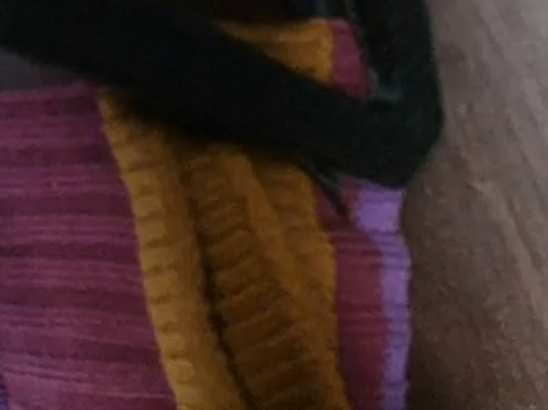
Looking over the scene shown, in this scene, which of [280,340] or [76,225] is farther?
[76,225]

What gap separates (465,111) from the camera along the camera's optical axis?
119 mm

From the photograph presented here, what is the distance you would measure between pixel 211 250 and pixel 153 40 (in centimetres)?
3.2

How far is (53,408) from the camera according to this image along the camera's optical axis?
14.0 centimetres

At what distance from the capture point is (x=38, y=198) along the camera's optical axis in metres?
0.14

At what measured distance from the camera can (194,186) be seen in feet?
0.29

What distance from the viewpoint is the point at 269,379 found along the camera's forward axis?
0.09 m

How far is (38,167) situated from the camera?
0.14 metres

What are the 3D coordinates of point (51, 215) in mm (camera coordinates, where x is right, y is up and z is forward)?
(-44, -3, 135)

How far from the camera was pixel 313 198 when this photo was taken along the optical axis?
10.0 centimetres

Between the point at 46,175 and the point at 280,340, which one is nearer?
the point at 280,340

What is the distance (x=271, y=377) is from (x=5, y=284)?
76 millimetres

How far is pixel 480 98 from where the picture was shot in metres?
0.12

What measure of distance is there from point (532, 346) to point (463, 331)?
0.51 inches

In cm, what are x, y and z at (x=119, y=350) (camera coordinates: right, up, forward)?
(-3.0, -2.9, 13.4)

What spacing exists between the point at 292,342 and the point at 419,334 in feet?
0.15

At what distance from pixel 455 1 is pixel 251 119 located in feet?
0.18

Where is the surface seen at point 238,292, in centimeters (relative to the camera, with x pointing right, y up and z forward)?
(-0.4, -1.1, 8.8)

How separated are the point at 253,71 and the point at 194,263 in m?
0.03

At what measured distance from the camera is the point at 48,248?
0.445ft
